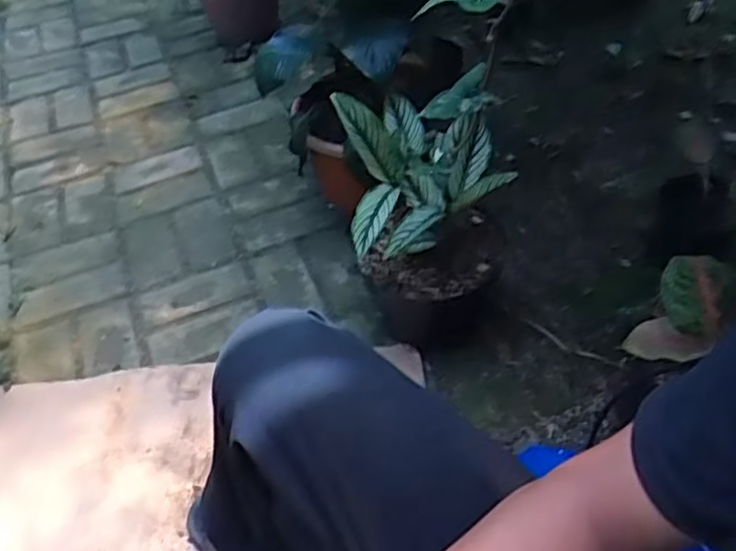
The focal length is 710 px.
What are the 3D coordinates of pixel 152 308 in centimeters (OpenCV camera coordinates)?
(-37.2, 5.7, 122.3)

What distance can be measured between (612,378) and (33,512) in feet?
2.682

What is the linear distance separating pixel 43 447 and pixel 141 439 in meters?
0.147

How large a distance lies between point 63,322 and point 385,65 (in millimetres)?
707

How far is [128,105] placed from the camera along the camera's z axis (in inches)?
66.19

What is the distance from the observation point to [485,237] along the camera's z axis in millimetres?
1024

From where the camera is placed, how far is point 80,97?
1727 millimetres

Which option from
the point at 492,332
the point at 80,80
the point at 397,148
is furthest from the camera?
the point at 80,80

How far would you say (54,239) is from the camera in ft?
4.587

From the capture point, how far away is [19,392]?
1109mm

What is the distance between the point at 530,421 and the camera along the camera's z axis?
996 millimetres

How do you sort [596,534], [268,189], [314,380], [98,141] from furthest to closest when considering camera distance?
1. [98,141]
2. [268,189]
3. [314,380]
4. [596,534]

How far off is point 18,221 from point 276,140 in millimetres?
551

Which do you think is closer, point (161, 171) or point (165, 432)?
point (165, 432)

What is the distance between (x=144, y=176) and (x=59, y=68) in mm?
573

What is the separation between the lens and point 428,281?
997 mm

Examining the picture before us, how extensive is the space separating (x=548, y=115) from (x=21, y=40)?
1494 mm

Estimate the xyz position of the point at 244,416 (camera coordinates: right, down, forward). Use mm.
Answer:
(-77, 88, 441)

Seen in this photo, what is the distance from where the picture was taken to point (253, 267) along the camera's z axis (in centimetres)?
126.2

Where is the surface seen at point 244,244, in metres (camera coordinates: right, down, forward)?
(-0.229, -0.057, 1.316)

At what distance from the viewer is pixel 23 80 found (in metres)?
1.825

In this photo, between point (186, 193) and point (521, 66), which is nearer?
point (186, 193)

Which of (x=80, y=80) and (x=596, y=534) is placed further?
(x=80, y=80)
